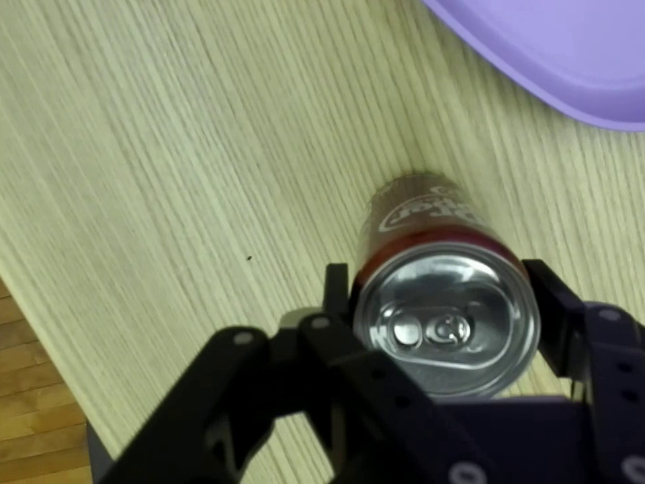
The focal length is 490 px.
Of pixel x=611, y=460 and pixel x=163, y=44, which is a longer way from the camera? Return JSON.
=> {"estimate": "pixel x=163, y=44"}
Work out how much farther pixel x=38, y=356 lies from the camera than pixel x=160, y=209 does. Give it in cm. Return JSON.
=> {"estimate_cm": 93.5}
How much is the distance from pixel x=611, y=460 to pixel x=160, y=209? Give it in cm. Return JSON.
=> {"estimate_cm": 22.9}
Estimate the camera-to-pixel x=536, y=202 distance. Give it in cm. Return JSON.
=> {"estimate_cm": 23.1}
